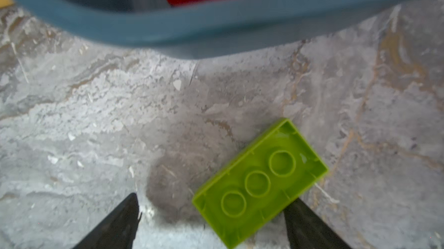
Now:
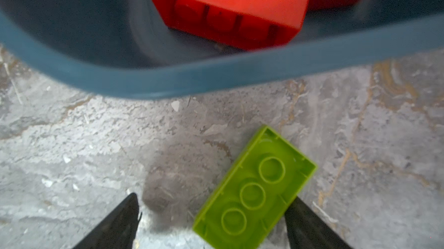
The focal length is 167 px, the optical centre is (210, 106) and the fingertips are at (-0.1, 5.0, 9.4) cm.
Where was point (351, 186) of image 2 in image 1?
[353, 167]
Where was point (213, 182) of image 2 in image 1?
[214, 161]
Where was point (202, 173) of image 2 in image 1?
[203, 152]
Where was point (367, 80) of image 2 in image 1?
[373, 59]
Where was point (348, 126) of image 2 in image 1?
[352, 106]
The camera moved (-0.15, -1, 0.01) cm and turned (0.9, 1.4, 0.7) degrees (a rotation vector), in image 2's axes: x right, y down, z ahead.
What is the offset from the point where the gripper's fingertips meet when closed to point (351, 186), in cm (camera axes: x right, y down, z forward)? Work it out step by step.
Same point in image 1: (353, 167)
Lens distortion: small
Corrected for the turn = (353, 167) rotated by (-0.9, -1.4, -0.7) degrees = (348, 167)
Shift in y = 167 - 186 = -19 px
Pixels from centre = 167 - 106 = 61 px
Depth = (focal length * move down - pixels from centre * move ahead) / shift = (167 * (-1) - 61 * 0.01) / (-19) = (-167 - 0.61) / (-19) = -167.61 / (-19) = 8.8 cm
Right of the camera ≈ 7.5 cm
Down from the camera ≈ 4.0 cm
Offset = (right, down, depth) - fingertips = (7.5, 4.0, 8.8) - (-0.1, 5.0, 9.4) = (7.6, -1.0, -0.6) cm
Between the fingers? no
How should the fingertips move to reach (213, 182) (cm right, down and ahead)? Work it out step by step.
Same point in image 1: (214, 161)
Lens distortion: small
Corrected for the turn = (214, 161) rotated by (-0.9, -1.4, -0.7) degrees = (211, 164)
Shift in y = 164 - 182 = -18 px
Pixels from centre = 164 - 106 = 58 px
Depth = (focal length * move down - pixels from centre * move ahead) / shift = (167 * (-1) - 58 * 0.01) / (-18) = (-167 - 0.58) / (-18) = -167.58 / (-18) = 9.3 cm
Right of the camera ≈ 0.2 cm
Down from the camera ≈ 4.0 cm
Offset = (right, down, depth) - fingertips = (0.2, 4.0, 9.3) - (-0.1, 5.0, 9.4) = (0.3, -1.0, -0.1) cm
Between the fingers? maybe
